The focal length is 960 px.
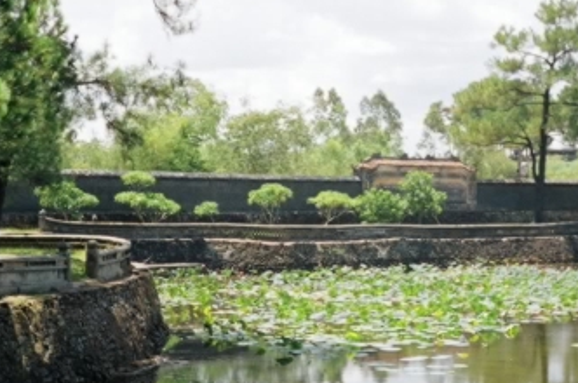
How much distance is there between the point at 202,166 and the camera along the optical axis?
148ft

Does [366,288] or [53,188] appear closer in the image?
[366,288]

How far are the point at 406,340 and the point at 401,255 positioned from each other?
14.8 m

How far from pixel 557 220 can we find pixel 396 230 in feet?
33.6

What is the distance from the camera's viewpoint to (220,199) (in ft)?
124

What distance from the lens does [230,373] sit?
15.9 meters

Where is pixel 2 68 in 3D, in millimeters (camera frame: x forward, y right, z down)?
(15247, -4511, -1939)

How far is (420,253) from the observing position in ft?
108

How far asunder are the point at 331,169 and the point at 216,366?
1550 inches

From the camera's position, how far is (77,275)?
1758cm

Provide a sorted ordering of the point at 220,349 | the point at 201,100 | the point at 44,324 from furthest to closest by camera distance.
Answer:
the point at 201,100 > the point at 220,349 > the point at 44,324

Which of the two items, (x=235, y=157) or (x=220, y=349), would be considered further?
(x=235, y=157)

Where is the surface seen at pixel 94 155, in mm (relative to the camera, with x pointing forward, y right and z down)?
(53482, -10713, -1987)

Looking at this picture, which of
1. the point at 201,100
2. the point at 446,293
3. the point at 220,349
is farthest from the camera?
the point at 201,100

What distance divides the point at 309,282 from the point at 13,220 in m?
11.6

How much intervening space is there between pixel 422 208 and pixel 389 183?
12.7 ft

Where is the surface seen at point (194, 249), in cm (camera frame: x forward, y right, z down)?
(3075, -300, 184)

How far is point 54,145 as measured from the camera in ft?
61.3

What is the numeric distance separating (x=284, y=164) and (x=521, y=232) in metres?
17.6

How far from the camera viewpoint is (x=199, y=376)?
1571 centimetres

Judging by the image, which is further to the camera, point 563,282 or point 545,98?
point 545,98

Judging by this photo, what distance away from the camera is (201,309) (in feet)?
74.8

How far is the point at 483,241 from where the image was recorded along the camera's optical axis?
33943 mm
